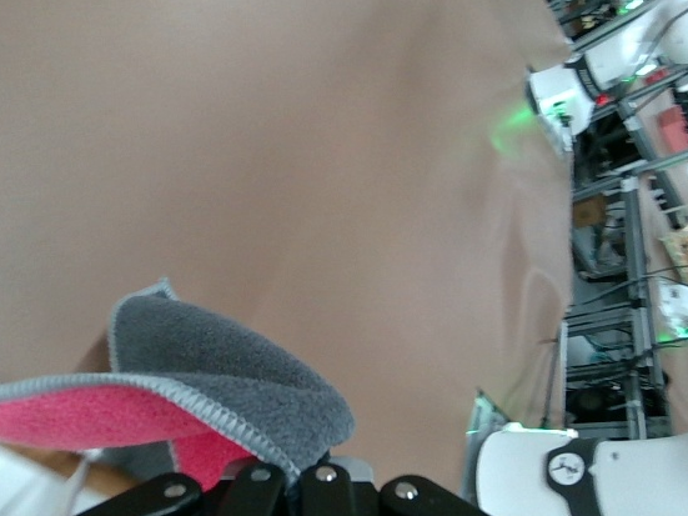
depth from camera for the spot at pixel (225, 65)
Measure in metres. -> Roughly 0.518 m from the viewpoint.
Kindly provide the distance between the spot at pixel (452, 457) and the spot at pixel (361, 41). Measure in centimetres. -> My estimate is 60.5 cm.
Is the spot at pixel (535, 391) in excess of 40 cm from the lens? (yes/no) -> Yes
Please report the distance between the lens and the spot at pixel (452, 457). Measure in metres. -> About 0.606 m from the camera.
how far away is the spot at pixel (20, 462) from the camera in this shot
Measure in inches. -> Somewhere near 11.4 in.
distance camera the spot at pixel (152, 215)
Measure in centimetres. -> 40.7 cm.
